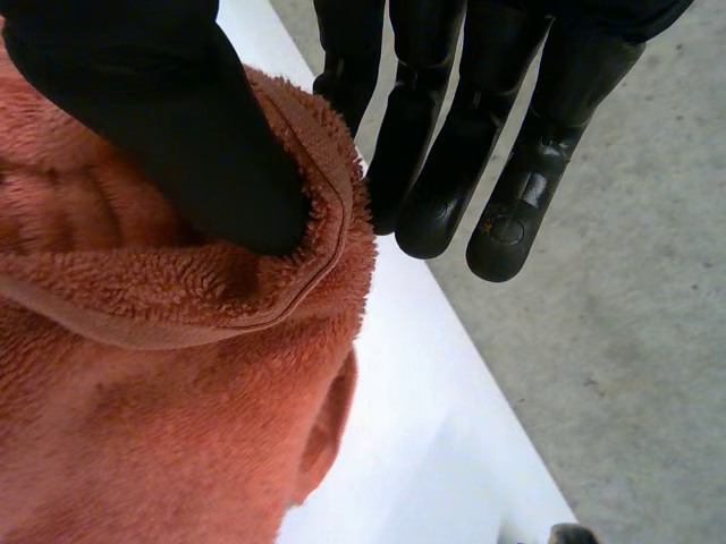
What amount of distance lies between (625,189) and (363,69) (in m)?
0.51

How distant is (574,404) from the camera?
576mm

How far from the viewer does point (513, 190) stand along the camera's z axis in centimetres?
11.8

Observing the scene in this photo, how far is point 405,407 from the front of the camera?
355 mm

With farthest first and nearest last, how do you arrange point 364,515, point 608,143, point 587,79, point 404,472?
1. point 608,143
2. point 404,472
3. point 364,515
4. point 587,79

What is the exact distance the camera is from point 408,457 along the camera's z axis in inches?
12.56

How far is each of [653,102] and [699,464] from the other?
0.43 meters

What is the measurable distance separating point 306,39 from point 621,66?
0.67 m

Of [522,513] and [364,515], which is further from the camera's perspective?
[522,513]

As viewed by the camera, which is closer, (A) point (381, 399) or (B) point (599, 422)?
(A) point (381, 399)

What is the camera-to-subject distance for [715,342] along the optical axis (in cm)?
50.8

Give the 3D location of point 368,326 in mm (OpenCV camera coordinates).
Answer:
(7, 49, 374)

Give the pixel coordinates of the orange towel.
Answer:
(171,387)

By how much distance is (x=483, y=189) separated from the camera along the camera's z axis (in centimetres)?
59.7

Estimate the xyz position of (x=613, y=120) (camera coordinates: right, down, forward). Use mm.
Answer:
(304, -177, 530)

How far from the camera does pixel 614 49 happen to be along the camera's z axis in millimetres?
95

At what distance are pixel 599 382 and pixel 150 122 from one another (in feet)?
2.04

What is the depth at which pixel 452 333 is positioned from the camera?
0.56 meters
